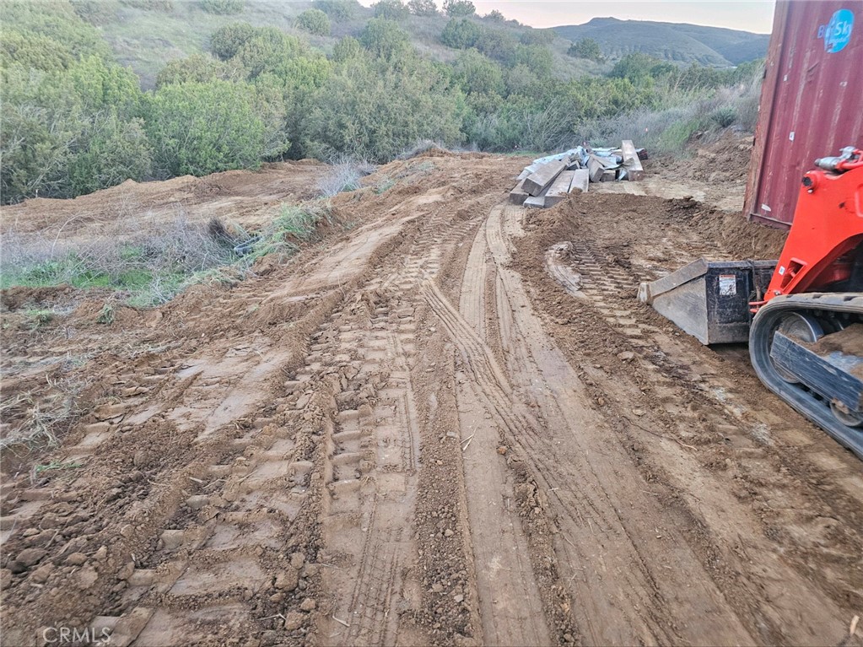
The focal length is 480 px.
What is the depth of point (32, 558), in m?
2.367
